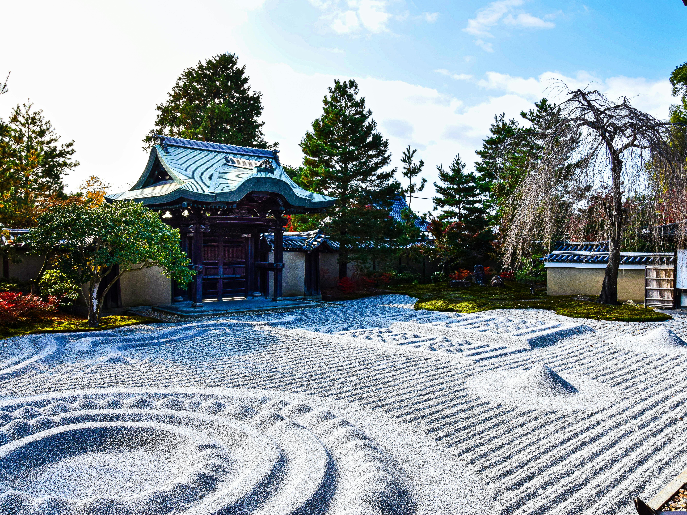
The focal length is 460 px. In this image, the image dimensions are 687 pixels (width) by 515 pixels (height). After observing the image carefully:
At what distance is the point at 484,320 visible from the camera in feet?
36.1

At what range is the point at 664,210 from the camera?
11618 millimetres

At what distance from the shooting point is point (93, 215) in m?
9.61

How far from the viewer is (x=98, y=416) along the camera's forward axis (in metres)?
4.58

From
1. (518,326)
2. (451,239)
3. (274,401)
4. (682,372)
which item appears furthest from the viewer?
(451,239)

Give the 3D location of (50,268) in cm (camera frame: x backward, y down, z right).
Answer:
(-1202, 28, -762)

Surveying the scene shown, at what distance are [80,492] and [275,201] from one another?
1117 cm

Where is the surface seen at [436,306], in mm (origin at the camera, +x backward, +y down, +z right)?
(-13533, 1448, 2759)

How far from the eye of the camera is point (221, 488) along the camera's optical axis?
333cm

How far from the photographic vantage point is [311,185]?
1787 centimetres

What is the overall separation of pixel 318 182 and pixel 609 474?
15.2 metres

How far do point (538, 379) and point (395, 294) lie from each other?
1239cm

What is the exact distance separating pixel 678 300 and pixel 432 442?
13.0 meters

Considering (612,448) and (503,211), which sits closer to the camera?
(612,448)

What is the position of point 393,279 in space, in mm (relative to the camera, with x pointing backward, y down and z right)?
(-20855, 983, 2294)

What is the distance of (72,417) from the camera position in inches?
179

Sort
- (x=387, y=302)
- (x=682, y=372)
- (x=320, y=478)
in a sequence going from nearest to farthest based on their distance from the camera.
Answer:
(x=320, y=478) → (x=682, y=372) → (x=387, y=302)

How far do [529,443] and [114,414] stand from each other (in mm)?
4001

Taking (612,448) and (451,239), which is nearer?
(612,448)

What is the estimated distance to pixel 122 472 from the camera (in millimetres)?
3658

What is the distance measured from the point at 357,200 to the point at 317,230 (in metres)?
1.91

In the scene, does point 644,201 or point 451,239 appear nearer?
point 644,201

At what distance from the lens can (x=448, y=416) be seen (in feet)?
15.4
